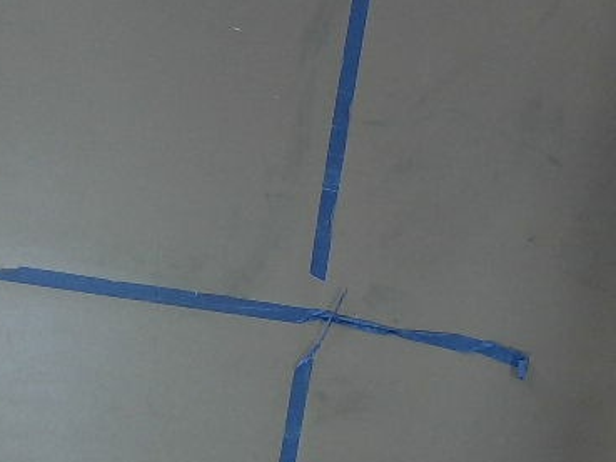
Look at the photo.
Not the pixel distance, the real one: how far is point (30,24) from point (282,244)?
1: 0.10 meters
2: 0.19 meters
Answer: 2: 0.19 meters
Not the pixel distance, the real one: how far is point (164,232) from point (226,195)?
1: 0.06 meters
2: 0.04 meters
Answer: 2: 0.04 meters
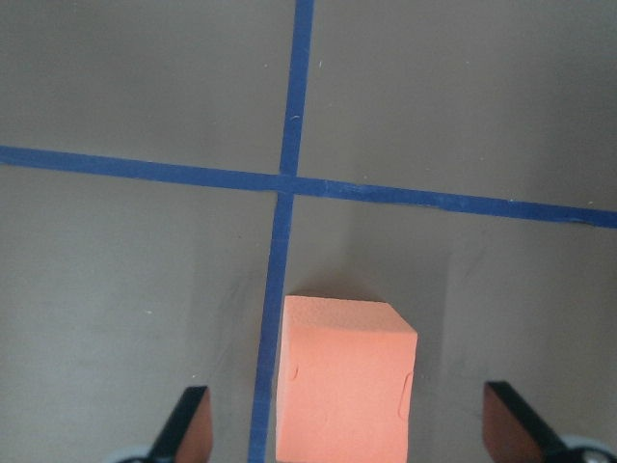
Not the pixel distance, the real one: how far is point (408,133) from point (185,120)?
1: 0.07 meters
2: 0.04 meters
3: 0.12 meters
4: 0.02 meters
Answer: 3: 0.12 meters
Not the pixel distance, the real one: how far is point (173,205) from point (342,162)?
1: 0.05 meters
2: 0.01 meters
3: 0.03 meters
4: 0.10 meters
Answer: 4: 0.10 meters
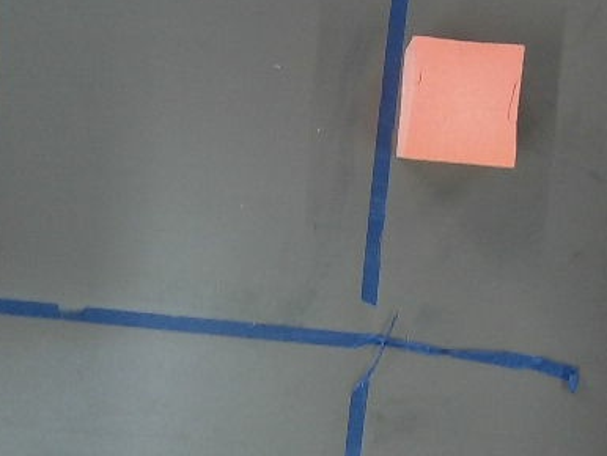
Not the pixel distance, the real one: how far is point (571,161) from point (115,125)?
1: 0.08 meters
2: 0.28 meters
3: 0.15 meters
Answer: 2: 0.28 meters
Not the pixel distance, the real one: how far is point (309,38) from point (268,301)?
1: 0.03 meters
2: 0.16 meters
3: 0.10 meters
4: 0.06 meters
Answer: 2: 0.16 meters
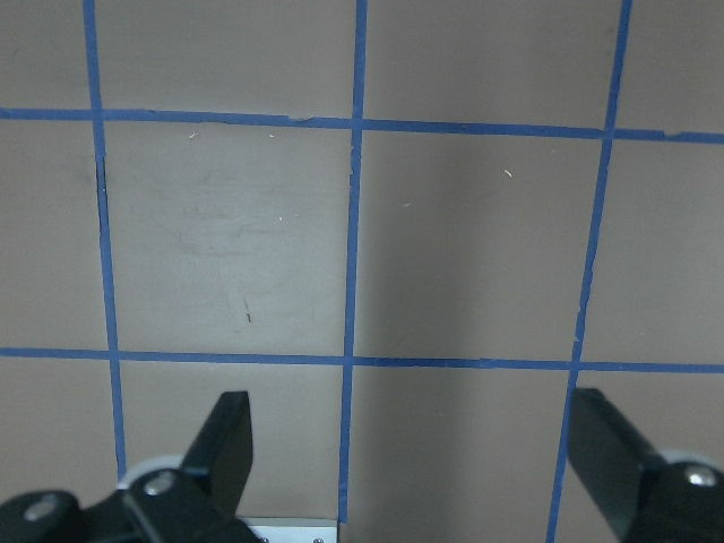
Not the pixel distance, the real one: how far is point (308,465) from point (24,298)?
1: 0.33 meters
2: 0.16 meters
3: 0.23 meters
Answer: 1: 0.33 meters
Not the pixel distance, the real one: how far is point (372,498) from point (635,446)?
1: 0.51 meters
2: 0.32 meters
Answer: 1: 0.51 meters
